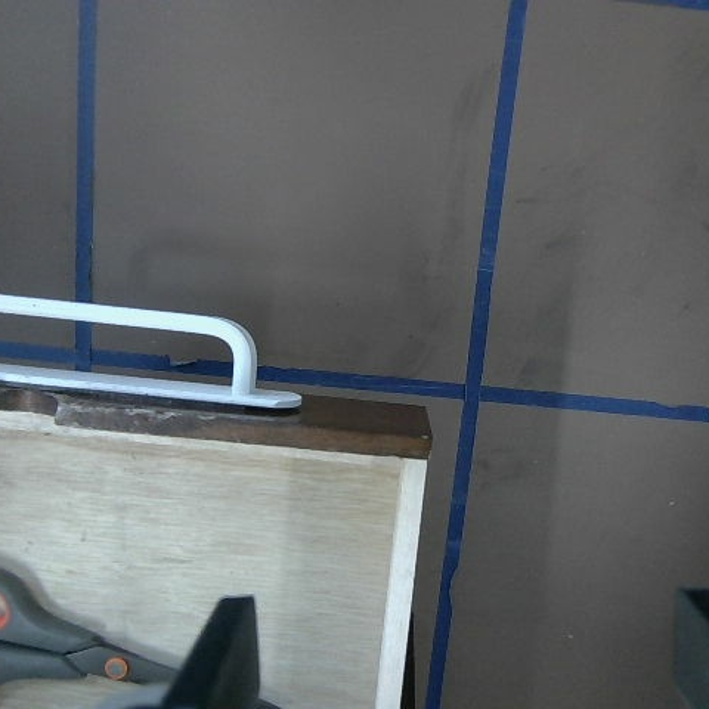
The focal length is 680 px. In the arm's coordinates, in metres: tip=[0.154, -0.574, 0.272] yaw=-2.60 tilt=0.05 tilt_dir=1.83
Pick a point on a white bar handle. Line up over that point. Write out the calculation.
White bar handle: pixel (222, 328)
Going straight down, the gripper lands at: (437, 384)
Offset right in the image ≈ -0.091 m
Offset up in the image ≈ 0.052 m
Image right, in the arm's axes = (cos(yaw), sin(yaw)) = (cos(-2.60), sin(-2.60)) = (-0.857, -0.516)
Image up, in the arm's axes = (-sin(yaw), cos(yaw)) = (0.516, -0.857)
Move = offset right × image right + offset up × image up = -0.091 × (-0.857, -0.516) + 0.052 × (0.516, -0.857) = (0.105, 0.002) m
New position = tip + move = (0.154, -0.574) + (0.105, 0.002) = (0.259, -0.572) m
Distance to move = √(0.105² + 0.002²) = 0.105 m
Already lined up (within 0.02 m)? 0.105 ≥ 0.02, so no
